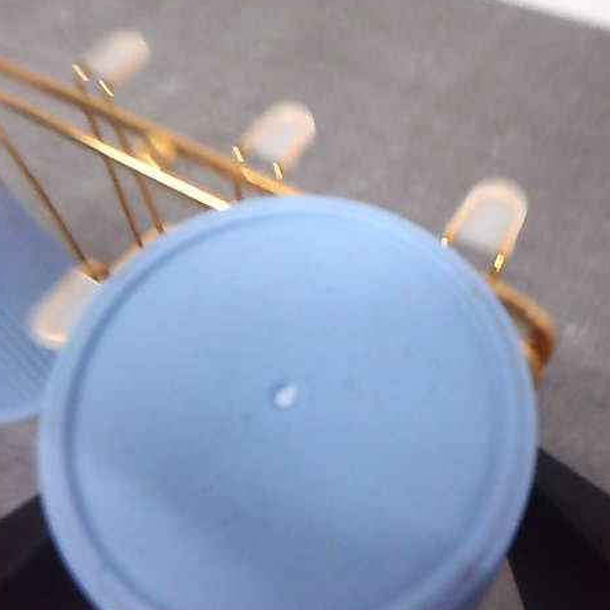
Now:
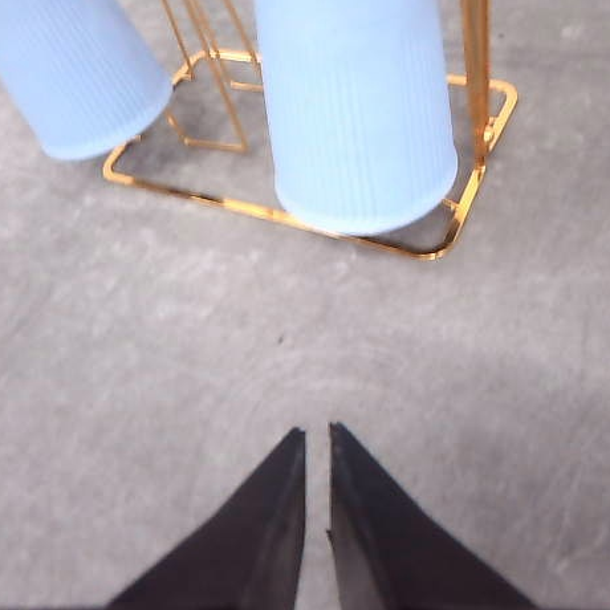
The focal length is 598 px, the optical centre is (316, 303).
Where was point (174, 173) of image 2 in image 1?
hidden
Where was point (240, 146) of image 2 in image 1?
hidden
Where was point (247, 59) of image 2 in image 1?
hidden
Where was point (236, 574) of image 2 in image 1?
on the gripper
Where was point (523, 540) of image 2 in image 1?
out of view
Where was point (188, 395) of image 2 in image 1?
out of view
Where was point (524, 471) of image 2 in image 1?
out of view
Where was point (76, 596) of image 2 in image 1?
out of view
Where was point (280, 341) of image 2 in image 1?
out of view
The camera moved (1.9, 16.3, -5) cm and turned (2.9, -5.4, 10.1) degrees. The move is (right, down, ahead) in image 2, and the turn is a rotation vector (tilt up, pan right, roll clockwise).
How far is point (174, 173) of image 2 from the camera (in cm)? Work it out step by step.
In image 1: hidden, so can't triangulate
Depth by eye: about 36.8 cm
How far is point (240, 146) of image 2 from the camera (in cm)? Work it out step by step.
In image 1: hidden, so can't triangulate
Depth by eye: about 36.5 cm
